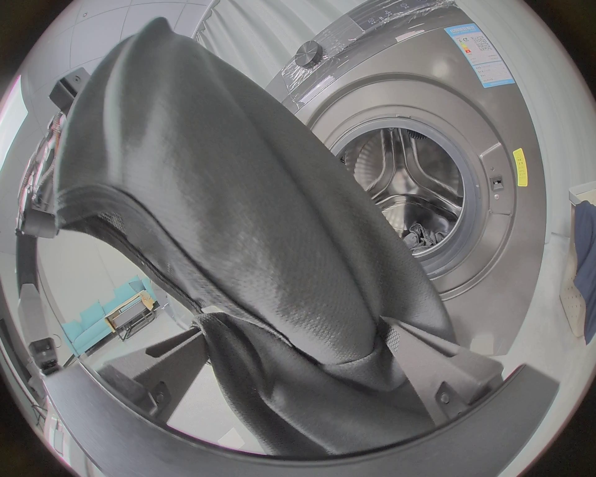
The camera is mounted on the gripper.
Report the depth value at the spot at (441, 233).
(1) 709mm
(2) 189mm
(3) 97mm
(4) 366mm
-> (4) 366mm
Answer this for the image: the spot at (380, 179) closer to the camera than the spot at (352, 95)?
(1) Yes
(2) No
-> (2) No
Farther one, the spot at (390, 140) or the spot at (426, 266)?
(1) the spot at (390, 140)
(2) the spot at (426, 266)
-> (1) the spot at (390, 140)
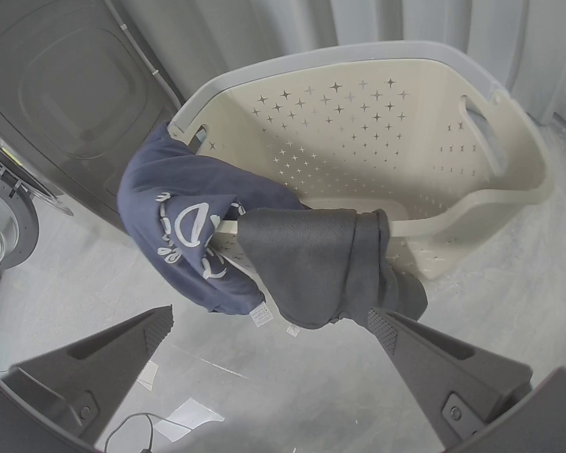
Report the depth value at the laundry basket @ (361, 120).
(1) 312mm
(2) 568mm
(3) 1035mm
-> (1) 312mm
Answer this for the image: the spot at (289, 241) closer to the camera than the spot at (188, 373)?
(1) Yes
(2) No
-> (1) Yes
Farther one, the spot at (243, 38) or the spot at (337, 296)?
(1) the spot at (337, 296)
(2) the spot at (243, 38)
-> (2) the spot at (243, 38)
